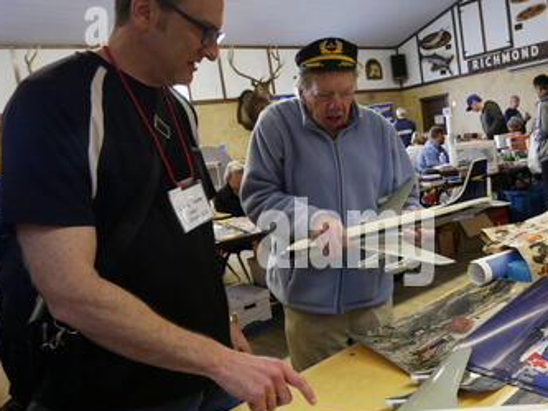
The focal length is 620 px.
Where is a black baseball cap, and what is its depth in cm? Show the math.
Pixel: (328, 55)
Opposite edges: (295, 58), (357, 53)
Size in pixels = √((357 - 295)² + (58 - 53)²) = 62 px
Actual size ≈ 18.0 cm
Depth = focal length × actual size / size in pixels = 620 × 18.0 / 62 = 180.0 cm
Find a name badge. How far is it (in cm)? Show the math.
Pixel: (191, 206)
Opposite edges: (185, 186), (196, 227)
Size in pixels = √((196 - 185)² + (227 - 186)²) = 42 px
Actual size ≈ 9.0 cm
Depth = focal length × actual size / size in pixels = 620 × 9.0 / 42 = 132.9 cm
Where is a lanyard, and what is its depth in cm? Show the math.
Pixel: (148, 125)
Opposite edges: (106, 46), (191, 178)
Size in pixels = √((191 - 106)² + (178 - 46)²) = 157 px
Actual size ≈ 31.3 cm
Depth = focal length × actual size / size in pixels = 620 × 31.3 / 157 = 123.6 cm
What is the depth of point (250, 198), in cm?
187.2
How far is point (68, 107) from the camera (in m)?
1.09
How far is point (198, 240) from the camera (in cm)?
131.8
